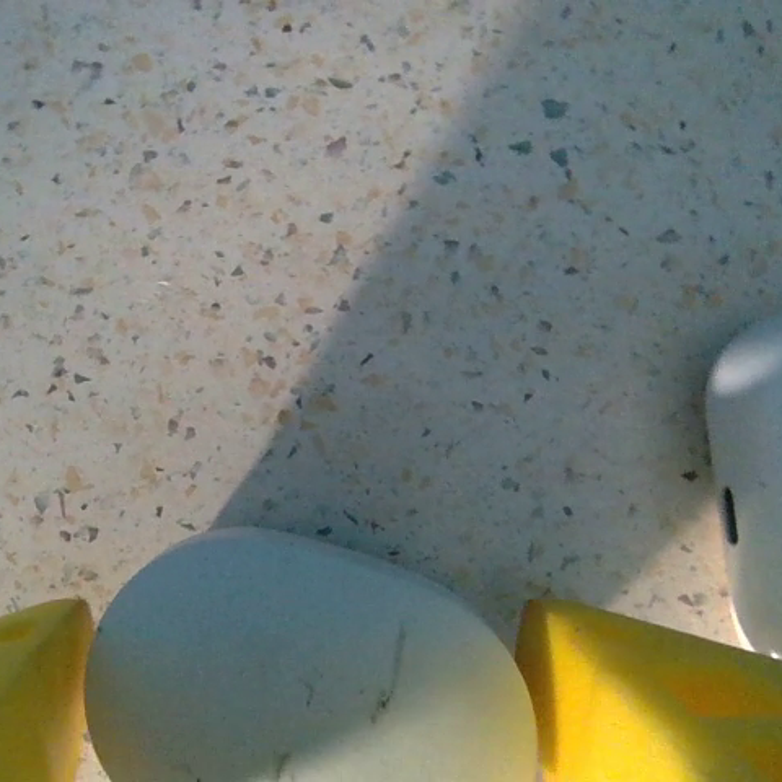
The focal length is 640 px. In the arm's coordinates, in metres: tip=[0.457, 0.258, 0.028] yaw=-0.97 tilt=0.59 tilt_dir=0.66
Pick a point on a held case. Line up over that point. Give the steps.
Held case: pixel (311, 652)
Going straight down, the gripper lands at: (306, 634)
Gap right in the image: about 0.001 m
Gap up in the image: about 0.002 m
Image right, in the arm's axes = (cos(yaw), sin(yaw)) = (cos(-0.97), sin(-0.97)) = (0.565, -0.825)
Image up, in the arm's axes = (-sin(yaw), cos(yaw)) = (0.825, 0.565)
Move = gap right * image right + gap up * image up = 0.001 * (0.565, -0.825) + 0.002 * (0.825, 0.565) = (0.002, 0.000) m
New position = tip + move = (0.457, 0.258) + (0.002, 0.000) = (0.459, 0.258) m
Length of the move = sqrt(0.002^2 + 0.000^2) = 0.002 m
Lined up to begin with (within 0.02 m)? 0.002 < 0.02, so yes
